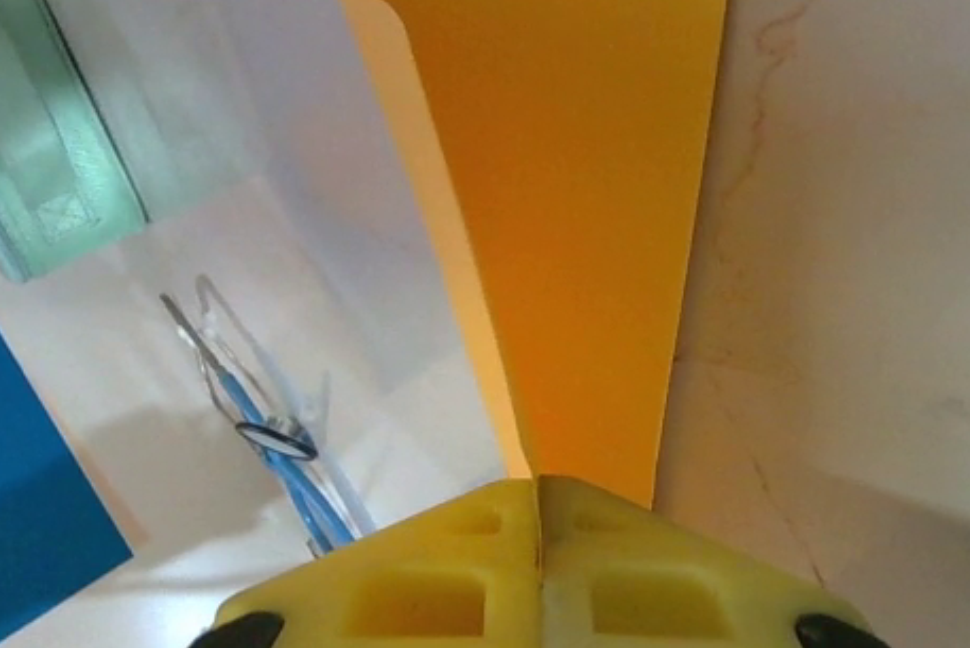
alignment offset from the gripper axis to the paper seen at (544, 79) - 0.000 m right; 0.046 m up
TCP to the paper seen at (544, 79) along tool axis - 0.016 m
